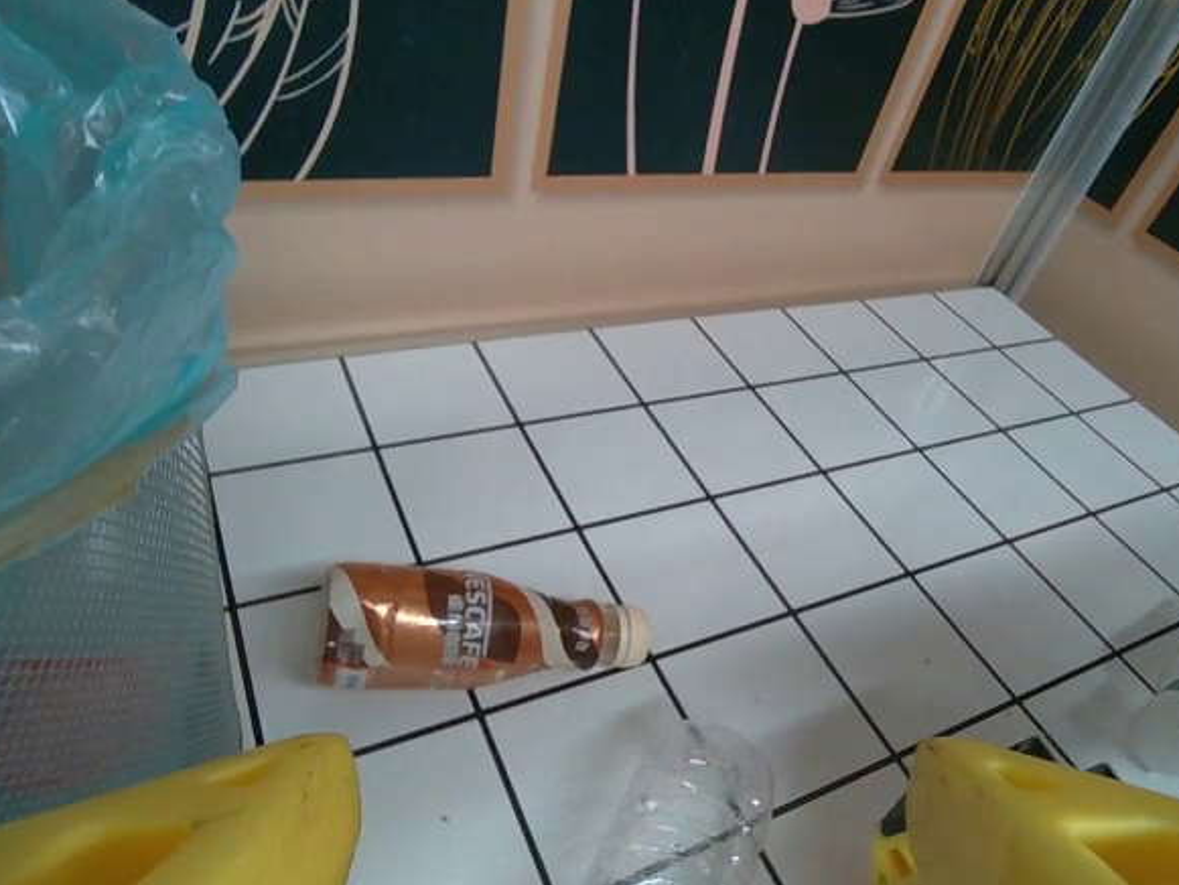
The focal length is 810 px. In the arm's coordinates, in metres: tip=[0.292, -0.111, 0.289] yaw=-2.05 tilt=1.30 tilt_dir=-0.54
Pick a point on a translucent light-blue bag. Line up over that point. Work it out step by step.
Translucent light-blue bag: pixel (108, 159)
Spot straight below the gripper: below the image
Offset right in the image ≈ -0.117 m
Offset up in the image ≈ 0.131 m
Image right, in the arm's axes = (cos(yaw), sin(yaw)) = (cos(-2.05), sin(-2.05)) = (-0.461, -0.887)
Image up, in the arm's axes = (-sin(yaw), cos(yaw)) = (0.887, -0.461)
Move = offset right * image right + offset up * image up = -0.117 * (-0.461, -0.887) + 0.131 * (0.887, -0.461) = (0.170, 0.043) m
Goal = tip + move = (0.292, -0.111) + (0.170, 0.043) = (0.462, -0.068) m
Length of the move = sqrt(0.170^2 + 0.043^2) = 0.175 m
Lined up already (within 0.02 m)? 0.175 >= 0.02, so no
